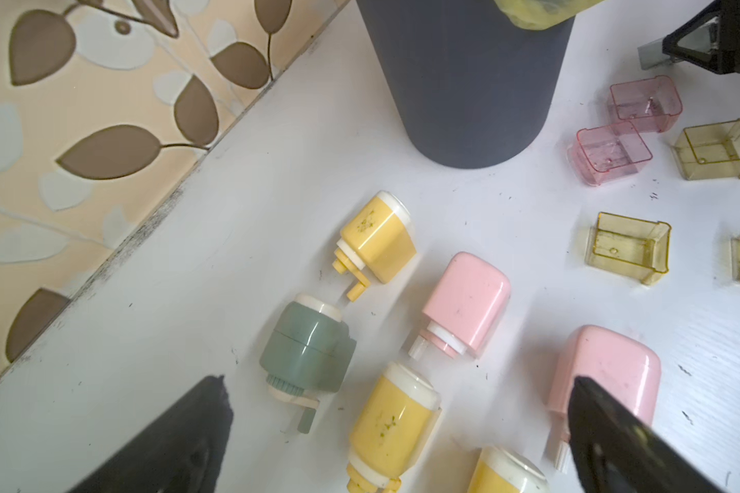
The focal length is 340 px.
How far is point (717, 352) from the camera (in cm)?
28.6
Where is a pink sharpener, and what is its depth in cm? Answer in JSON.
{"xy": [469, 298], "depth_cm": 27.5}
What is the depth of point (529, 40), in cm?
26.9
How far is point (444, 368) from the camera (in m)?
0.326
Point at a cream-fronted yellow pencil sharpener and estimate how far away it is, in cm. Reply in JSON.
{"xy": [376, 246], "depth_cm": 32.0}
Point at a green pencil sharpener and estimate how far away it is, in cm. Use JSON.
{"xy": [308, 351], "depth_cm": 28.6}
